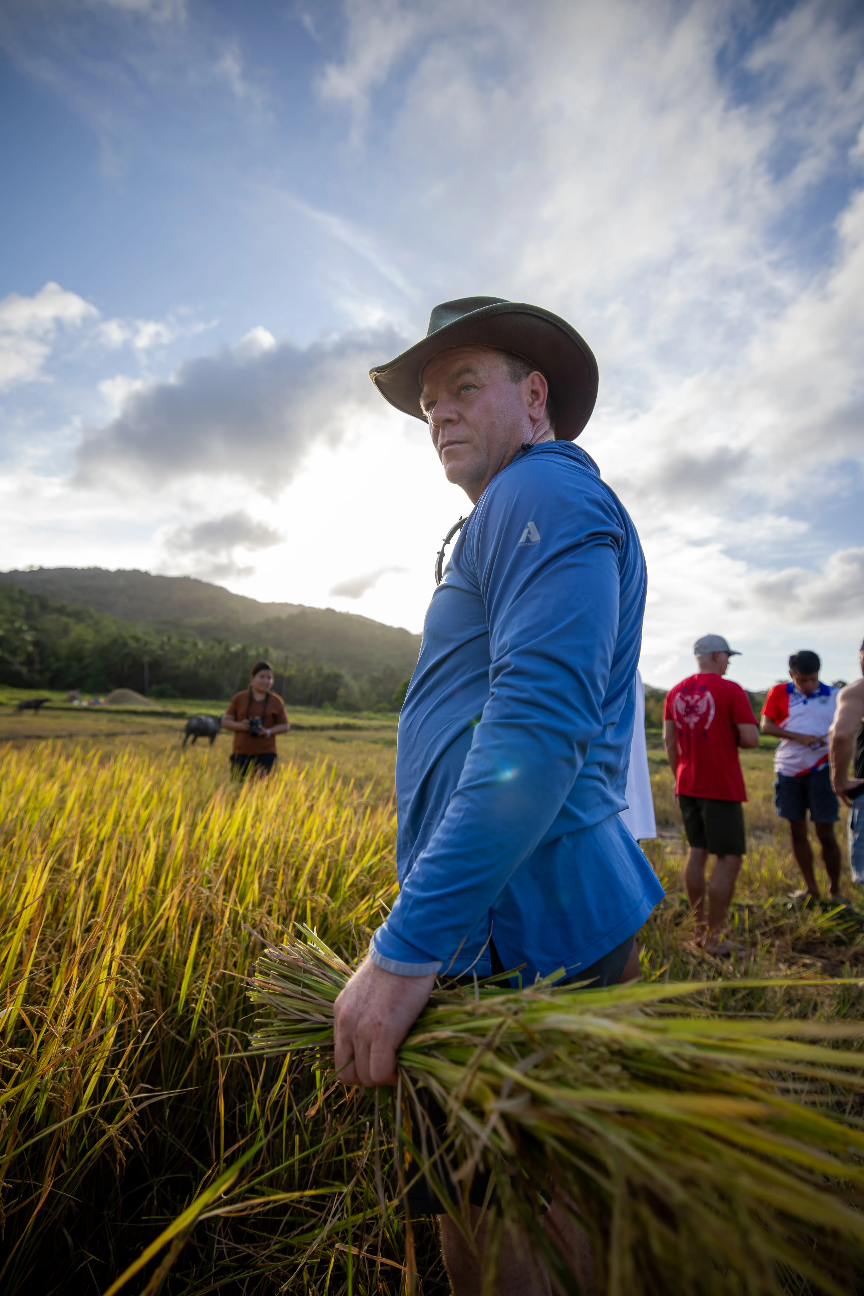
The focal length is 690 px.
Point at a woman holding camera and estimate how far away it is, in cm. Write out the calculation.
Position in the image: (255, 722)
Endpoints: (244, 776), (263, 661)
Size in pixels = √((263 - 244)² + (776 - 661)²) = 117 px
True size ≈ 84.8 cm
Depth = focal length × true size / size in pixels = 690 × 84.8 / 117 = 500.1 cm
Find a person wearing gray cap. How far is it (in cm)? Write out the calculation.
Position in the image: (710, 778)
Endpoints: (707, 635), (713, 951)
Size in pixels = √((713 - 707)² + (951 - 635)²) = 316 px
True size ≈ 157.0 cm
Depth = focal length × true size / size in pixels = 690 × 157.0 / 316 = 342.8 cm
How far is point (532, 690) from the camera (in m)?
1.033
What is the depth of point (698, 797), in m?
3.388
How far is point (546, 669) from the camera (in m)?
1.044
